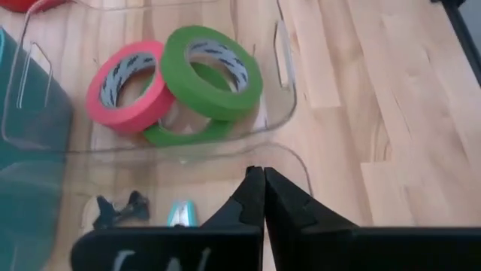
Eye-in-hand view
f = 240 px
> Say whether the red-pink roll @ 129,119 appears up or down from the green tape roll @ 194,41 in the image.
(a) down (b) up
(a) down
> Is the green tape roll @ 194,41 slimmer than 20 centimetres?
(a) No (b) Yes
(b) Yes
> Move the red-pink roll @ 129,119, not the camera: which way, horizontally, gets it centred in the image?
(a) left (b) right
(b) right
